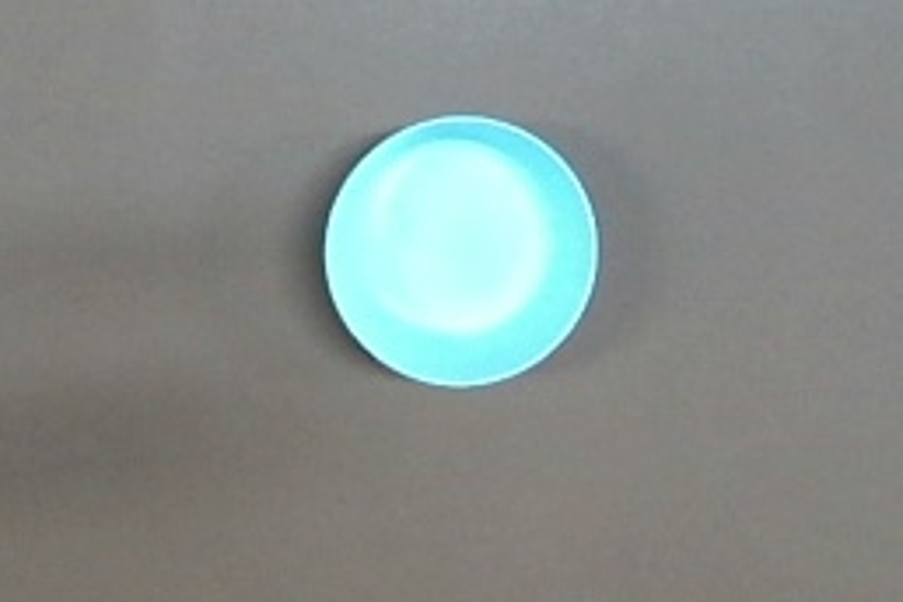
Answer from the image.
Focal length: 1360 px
<question>how wide would u say the blue bowl at x=460, y=239 is
Use metres.</question>
<answer>Approximately 0.122 m.</answer>
<question>The blue bowl at x=460, y=239 is how far from the camera in metres?</question>
<answer>Approximately 0.635 m.</answer>
